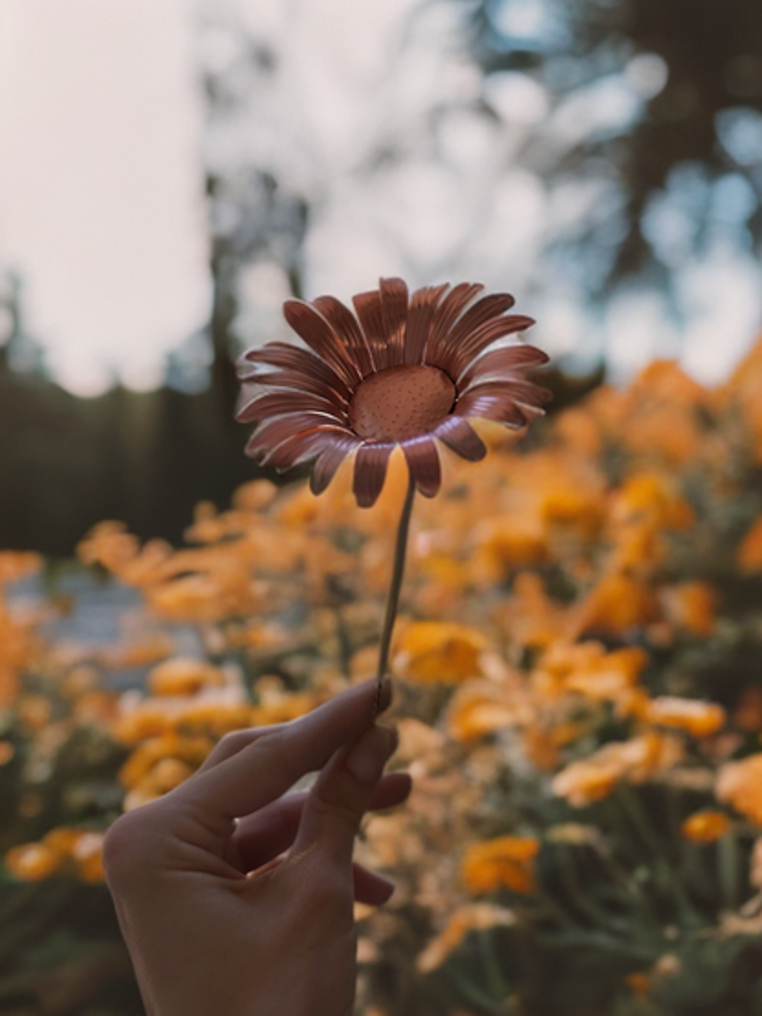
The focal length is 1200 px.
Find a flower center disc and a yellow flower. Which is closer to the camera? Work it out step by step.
Flower center disc: pixel (402, 403), depth ≈ 30.6 cm
Yellow flower: pixel (616, 767), depth ≈ 44.7 cm
Compare the depths: 30.6 < 44.7
Closer: flower center disc
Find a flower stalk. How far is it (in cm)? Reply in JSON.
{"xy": [394, 590], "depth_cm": 28.8}
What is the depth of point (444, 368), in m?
0.315
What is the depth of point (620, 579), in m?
0.527
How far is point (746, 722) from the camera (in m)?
0.525
